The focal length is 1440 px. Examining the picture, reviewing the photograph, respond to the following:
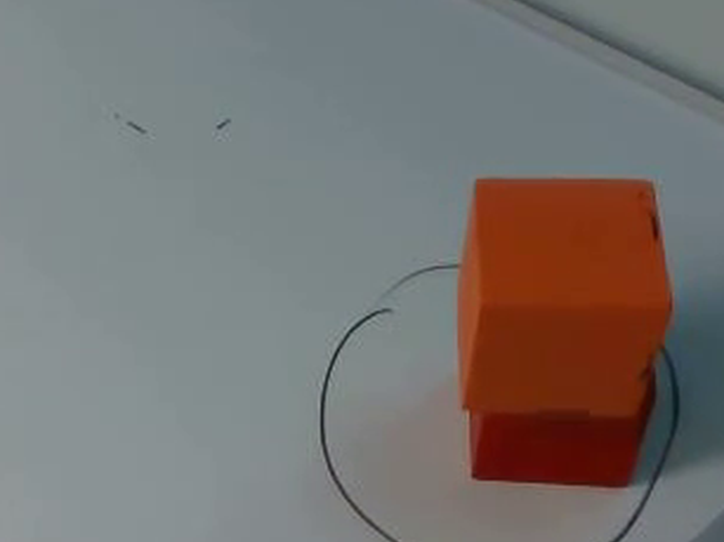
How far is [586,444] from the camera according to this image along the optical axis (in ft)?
1.503

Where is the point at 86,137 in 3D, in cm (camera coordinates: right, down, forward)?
(-11.4, -5.5, 59.7)

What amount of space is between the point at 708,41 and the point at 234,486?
31.3 centimetres

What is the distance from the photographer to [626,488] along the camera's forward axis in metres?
0.475

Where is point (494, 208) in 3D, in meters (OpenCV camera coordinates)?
(0.037, -0.018, 0.420)

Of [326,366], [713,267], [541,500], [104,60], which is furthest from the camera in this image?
[104,60]

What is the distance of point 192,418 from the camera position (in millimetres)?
494

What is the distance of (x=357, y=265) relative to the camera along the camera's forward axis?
54.5cm

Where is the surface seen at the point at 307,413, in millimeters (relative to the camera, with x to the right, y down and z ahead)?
(-18, 49, 495)

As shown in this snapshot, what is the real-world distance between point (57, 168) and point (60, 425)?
0.439 feet

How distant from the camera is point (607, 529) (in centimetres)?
46.4

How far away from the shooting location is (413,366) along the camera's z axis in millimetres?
510

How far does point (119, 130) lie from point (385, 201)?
0.388 ft

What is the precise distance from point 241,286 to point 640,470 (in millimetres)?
158

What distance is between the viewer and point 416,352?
515mm

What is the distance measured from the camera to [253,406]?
0.497 m

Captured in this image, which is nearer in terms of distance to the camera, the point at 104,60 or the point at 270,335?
the point at 270,335

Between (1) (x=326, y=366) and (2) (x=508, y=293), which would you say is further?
(1) (x=326, y=366)

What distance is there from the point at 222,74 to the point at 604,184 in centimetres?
24.5

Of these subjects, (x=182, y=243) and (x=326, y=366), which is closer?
(x=326, y=366)

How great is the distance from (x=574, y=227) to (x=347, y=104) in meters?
0.216

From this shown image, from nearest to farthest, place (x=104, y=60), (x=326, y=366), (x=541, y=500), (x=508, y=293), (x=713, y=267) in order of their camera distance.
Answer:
(x=508, y=293), (x=541, y=500), (x=326, y=366), (x=713, y=267), (x=104, y=60)

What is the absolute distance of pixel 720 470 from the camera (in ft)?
1.580
